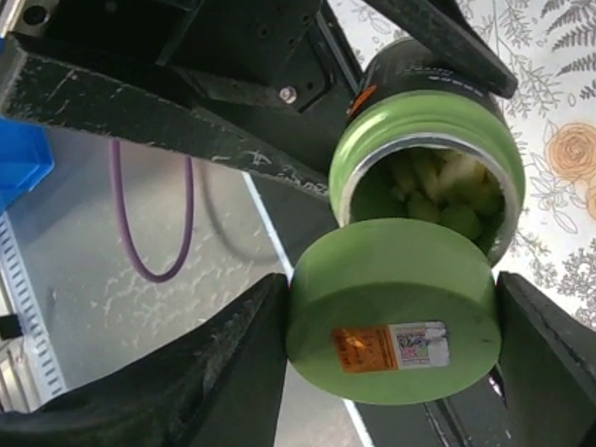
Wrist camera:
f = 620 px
Can you tell me which is farther away, pixel <332, 177> or pixel <548, 120>?
pixel <548, 120>
Distance of pixel <460, 144> from the lens in inches? Just the number.
6
is pixel <195, 259> further away than 50 inches from cam
Write 1 for yes and 0 for no.
0
How far does pixel <195, 259> sit from pixel <332, 177> in inches? Just the number.
18
Let me know the depth of pixel <138, 292>. In inches, please. Just the number.
26
